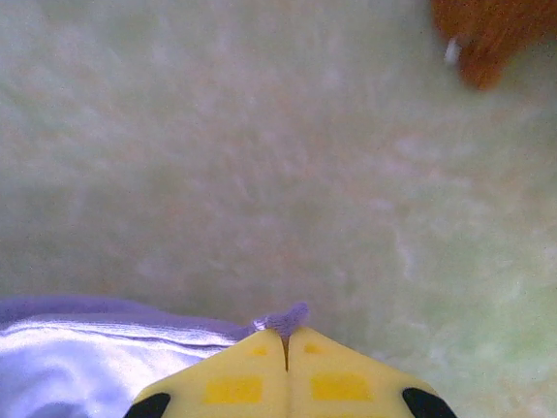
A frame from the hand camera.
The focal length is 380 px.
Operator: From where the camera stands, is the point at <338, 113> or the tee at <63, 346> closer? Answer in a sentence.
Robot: In the comparison between the point at <338, 113> and the tee at <63, 346>, the closer to the camera is the tee at <63, 346>.
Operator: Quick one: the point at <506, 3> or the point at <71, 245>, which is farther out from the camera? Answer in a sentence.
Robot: From the camera's viewpoint, the farther of the point at <71, 245> and the point at <506, 3> is the point at <71, 245>.
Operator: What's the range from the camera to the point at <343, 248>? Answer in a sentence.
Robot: The estimated depth of the point at <343, 248> from the camera is 32.5 cm.
